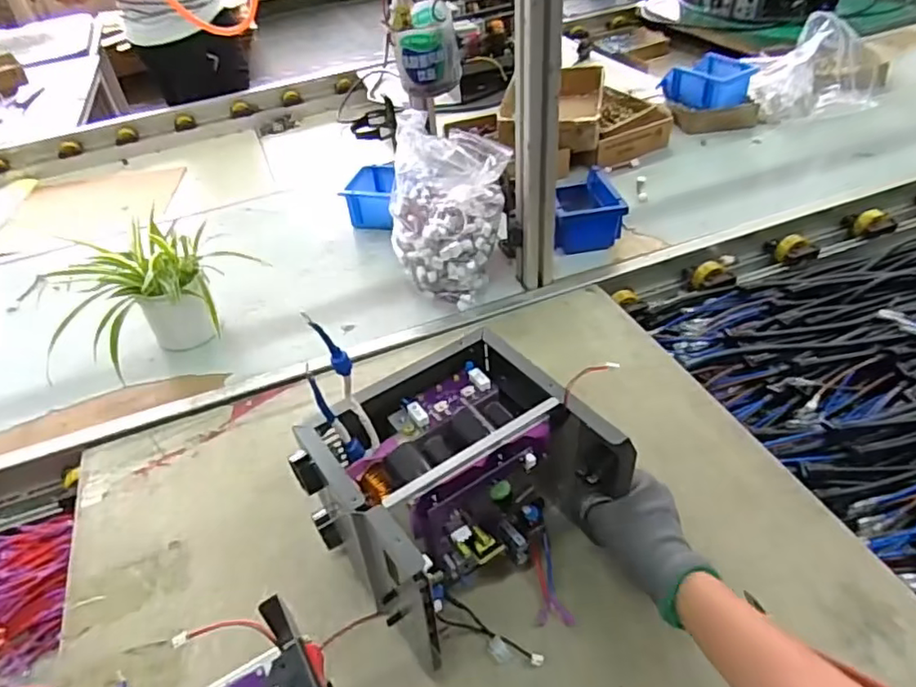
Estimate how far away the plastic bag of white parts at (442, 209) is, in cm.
84.2
